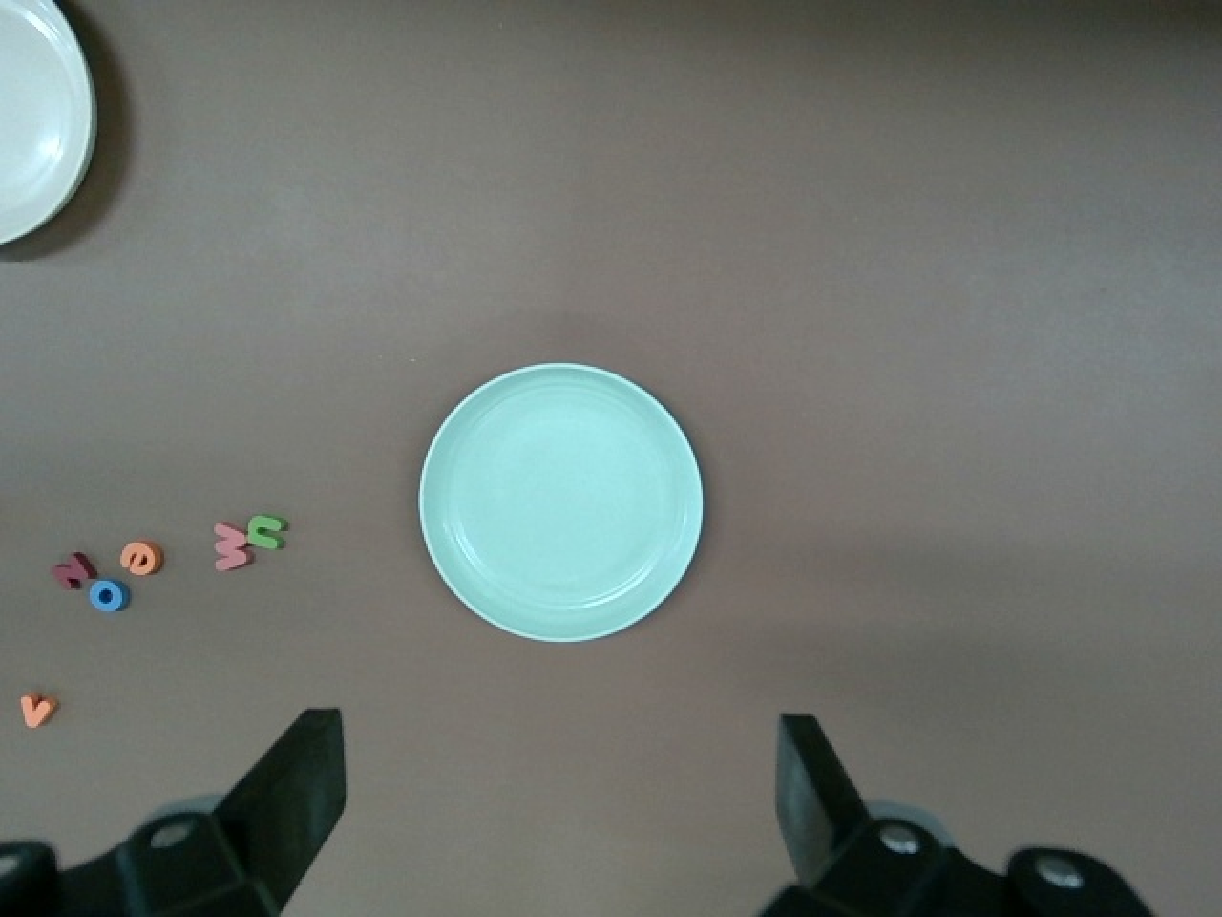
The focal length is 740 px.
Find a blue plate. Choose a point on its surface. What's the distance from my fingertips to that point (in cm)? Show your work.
Where the fingertips would meet: pixel (567, 730), depth ≈ 16.4 cm
Blue plate: pixel (562, 497), depth ≈ 53.7 cm
Forward = object depth - fingertip depth = 53.7 - 16.4 = 37.3 cm
Right of the fingertips ≈ -2.8 cm
Down from the fingertips ≈ -3.4 cm
Straight-line distance = sqrt(forward^2 + right^2 + down^2) = sqrt(37.3^2 + (-2.8)^2 + (-3.4)^2) = 37.6 cm
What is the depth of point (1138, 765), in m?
0.55
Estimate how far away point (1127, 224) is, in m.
0.50
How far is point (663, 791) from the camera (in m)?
0.57
